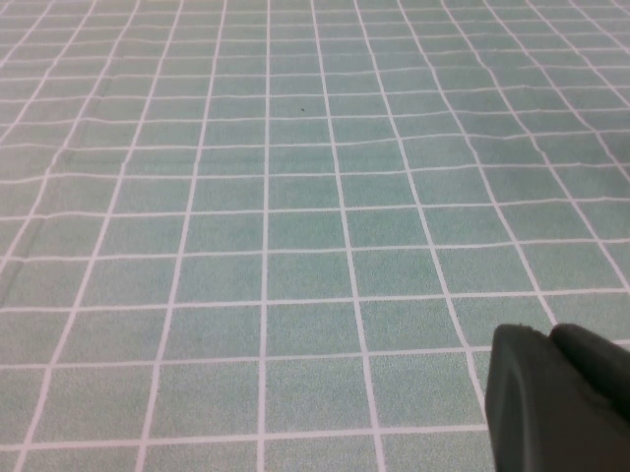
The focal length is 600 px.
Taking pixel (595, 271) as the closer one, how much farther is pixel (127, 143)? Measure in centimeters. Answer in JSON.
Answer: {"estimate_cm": 9.4}
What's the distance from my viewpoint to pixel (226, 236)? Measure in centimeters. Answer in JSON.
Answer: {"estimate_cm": 34.2}
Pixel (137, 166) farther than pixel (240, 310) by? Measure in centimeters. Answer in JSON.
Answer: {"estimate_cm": 9.5}
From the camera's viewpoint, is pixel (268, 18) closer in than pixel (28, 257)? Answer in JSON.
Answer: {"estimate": false}
